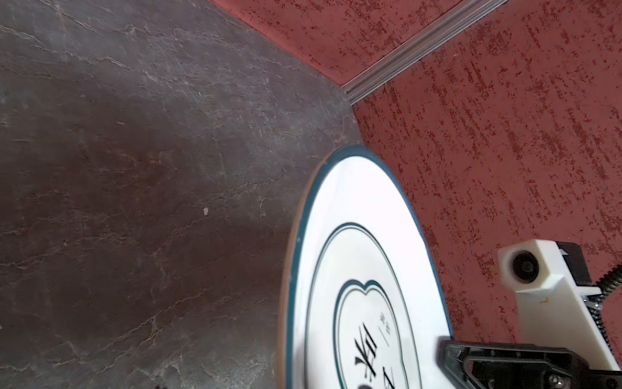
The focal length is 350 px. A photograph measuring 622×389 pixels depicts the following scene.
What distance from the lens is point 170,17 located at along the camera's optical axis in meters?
0.374

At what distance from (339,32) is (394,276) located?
1.846ft

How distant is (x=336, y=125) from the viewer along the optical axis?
65.2 cm

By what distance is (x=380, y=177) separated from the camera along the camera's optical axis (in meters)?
0.178

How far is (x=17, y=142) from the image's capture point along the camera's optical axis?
0.198 m

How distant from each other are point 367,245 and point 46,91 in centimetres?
23.7

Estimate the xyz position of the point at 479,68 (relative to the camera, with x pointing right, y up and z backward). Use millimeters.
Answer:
(303, 216, -711)

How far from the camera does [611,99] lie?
0.611 meters

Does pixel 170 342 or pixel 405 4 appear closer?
pixel 170 342

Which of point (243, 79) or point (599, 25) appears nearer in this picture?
point (243, 79)

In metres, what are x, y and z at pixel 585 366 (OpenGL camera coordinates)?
(0.154, -0.093, -0.225)

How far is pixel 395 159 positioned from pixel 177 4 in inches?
20.55

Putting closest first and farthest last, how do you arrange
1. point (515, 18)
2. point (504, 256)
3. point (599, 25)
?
1. point (504, 256)
2. point (599, 25)
3. point (515, 18)

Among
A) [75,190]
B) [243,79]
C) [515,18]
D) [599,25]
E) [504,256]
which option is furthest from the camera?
[515,18]

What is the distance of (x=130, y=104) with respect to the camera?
0.283m

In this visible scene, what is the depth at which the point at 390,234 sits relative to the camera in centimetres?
18.8

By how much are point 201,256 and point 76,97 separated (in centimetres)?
14.9

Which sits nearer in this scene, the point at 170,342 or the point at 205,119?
the point at 170,342

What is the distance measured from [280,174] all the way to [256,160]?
0.040 m

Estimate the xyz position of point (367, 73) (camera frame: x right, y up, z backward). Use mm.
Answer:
(114, 243, -794)

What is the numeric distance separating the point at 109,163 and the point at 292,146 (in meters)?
0.274

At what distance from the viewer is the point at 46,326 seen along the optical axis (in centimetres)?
17.6

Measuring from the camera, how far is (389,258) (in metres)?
0.186
